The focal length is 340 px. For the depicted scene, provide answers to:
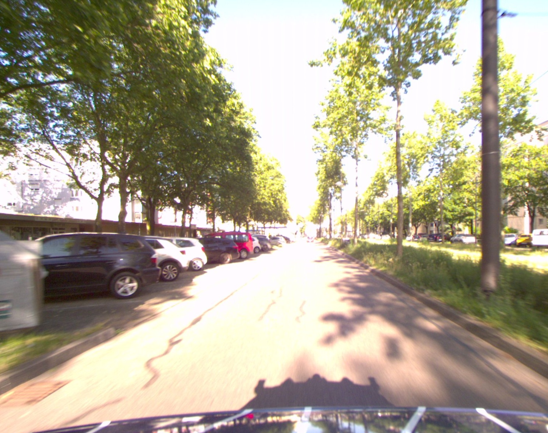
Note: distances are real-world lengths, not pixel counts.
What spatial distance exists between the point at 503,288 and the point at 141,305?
795 cm

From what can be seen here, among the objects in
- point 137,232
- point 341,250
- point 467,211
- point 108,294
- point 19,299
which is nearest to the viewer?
point 19,299

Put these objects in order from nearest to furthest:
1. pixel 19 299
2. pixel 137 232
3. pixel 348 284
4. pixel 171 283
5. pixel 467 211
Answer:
pixel 19 299 → pixel 348 284 → pixel 171 283 → pixel 467 211 → pixel 137 232

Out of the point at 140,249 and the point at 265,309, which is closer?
the point at 265,309

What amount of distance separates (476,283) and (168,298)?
313 inches

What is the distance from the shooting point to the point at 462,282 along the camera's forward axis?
7206 millimetres

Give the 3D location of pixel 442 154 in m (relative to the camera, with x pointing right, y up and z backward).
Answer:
(19.45, 7.11, -37.07)

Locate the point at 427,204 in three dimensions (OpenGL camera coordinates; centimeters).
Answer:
(3168, 242, -6601)

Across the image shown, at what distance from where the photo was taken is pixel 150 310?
7935mm

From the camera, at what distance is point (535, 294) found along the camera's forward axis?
515 centimetres

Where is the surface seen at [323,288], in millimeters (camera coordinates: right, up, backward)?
(1591, -2226, -10172)

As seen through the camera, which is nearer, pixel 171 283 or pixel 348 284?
pixel 348 284

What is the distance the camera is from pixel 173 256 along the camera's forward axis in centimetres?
1187

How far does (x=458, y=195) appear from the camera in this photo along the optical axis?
172ft

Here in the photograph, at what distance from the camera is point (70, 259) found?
812 centimetres

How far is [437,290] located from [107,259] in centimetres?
778

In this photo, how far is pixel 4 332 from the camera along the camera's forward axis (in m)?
4.81

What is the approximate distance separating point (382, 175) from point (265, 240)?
38.8 m

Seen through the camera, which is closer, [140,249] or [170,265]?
[140,249]

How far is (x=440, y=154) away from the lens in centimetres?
3717

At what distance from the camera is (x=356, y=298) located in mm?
8374

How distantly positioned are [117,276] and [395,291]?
7.25 meters

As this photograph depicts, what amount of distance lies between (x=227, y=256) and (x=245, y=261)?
3.04m
